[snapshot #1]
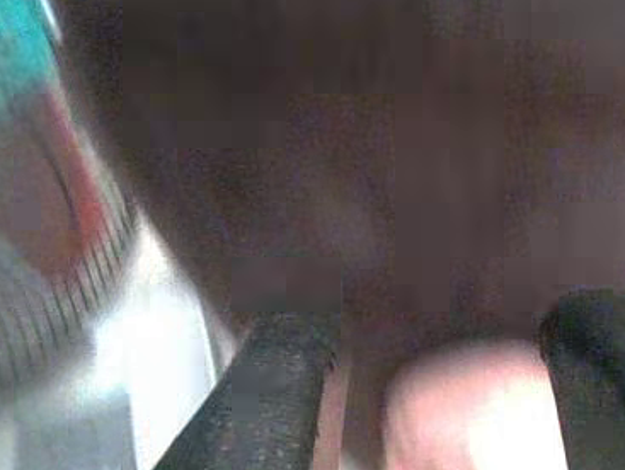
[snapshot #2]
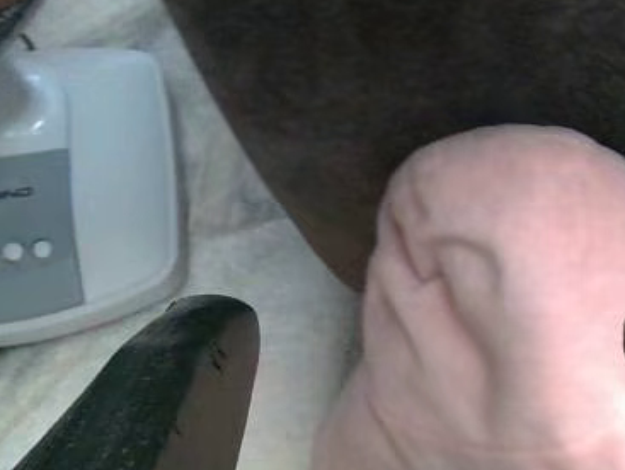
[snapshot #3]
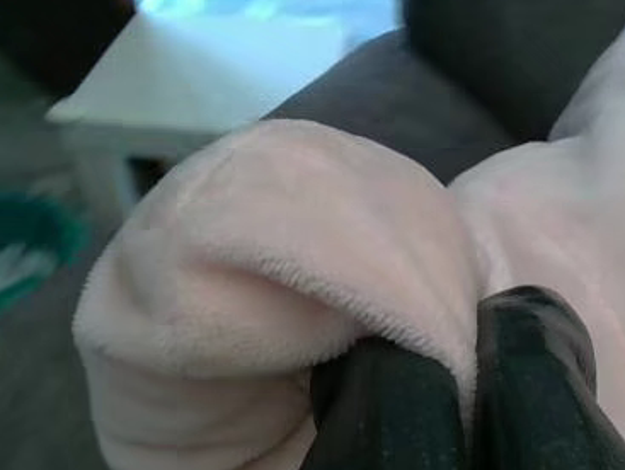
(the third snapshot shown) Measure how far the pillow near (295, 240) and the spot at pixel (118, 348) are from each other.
3.0 cm.

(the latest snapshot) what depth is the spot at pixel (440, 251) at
8.6 cm.

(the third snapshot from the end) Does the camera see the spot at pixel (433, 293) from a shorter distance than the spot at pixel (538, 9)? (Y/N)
N.

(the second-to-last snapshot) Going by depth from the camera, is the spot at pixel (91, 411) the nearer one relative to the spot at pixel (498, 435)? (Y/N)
Y.

